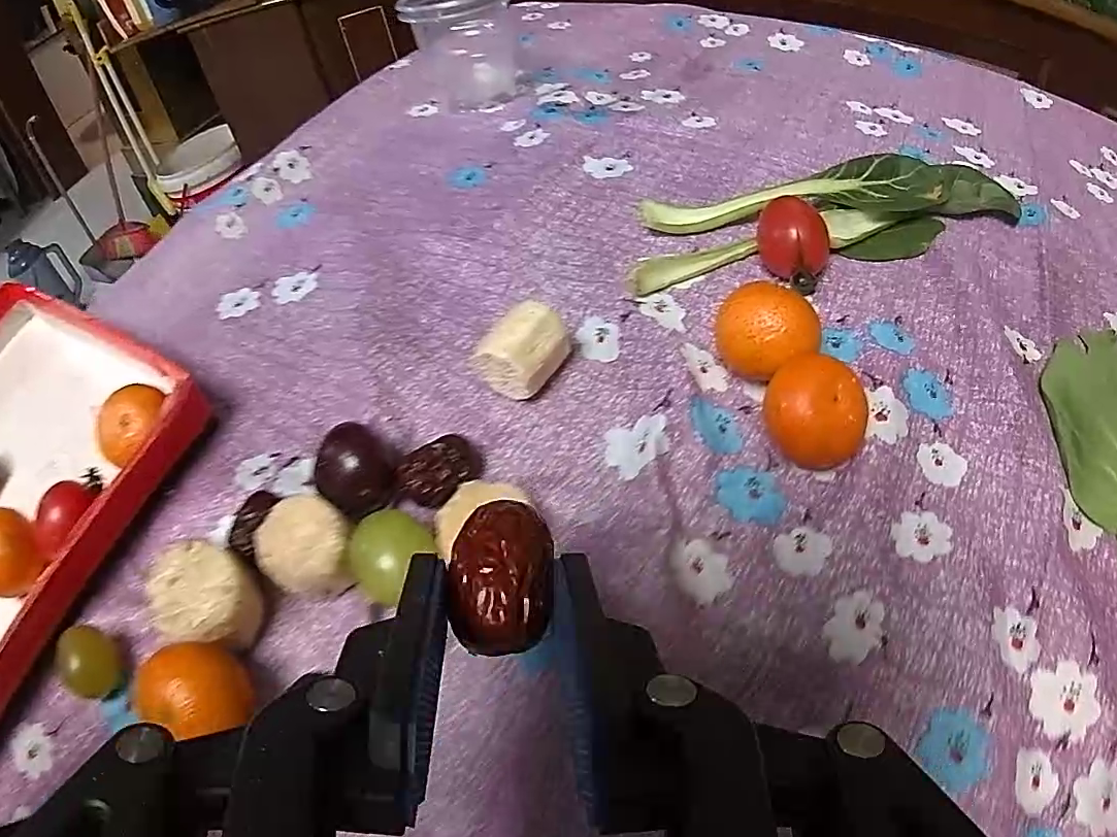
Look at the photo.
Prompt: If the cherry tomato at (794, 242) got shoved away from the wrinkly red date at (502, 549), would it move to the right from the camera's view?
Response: Yes.

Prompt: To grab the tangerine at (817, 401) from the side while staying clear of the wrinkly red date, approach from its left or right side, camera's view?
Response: Right.

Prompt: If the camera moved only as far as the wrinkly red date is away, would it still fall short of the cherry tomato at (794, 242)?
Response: Yes.

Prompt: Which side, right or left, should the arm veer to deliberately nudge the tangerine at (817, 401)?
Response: Right.

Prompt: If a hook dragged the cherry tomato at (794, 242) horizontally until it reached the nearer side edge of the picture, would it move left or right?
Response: Right.

